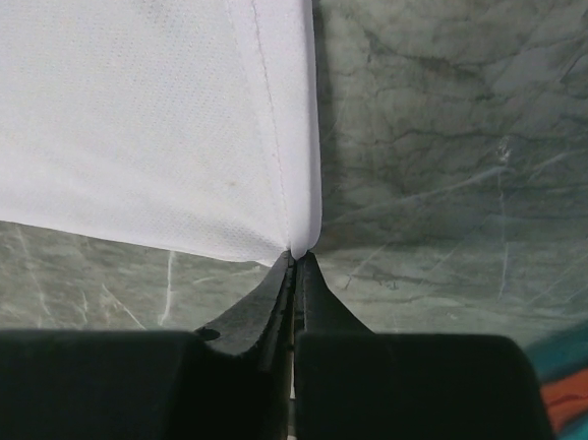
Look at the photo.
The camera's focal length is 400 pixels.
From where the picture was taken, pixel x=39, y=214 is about 17.8 centimeters away.
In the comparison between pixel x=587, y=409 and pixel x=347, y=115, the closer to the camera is pixel x=347, y=115.
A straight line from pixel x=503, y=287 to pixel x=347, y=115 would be 9.4 centimeters long.
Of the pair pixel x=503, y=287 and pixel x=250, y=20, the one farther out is pixel x=503, y=287.
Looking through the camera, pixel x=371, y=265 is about 15.5 centimeters away.
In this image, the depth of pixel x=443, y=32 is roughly 8.3 centimeters.
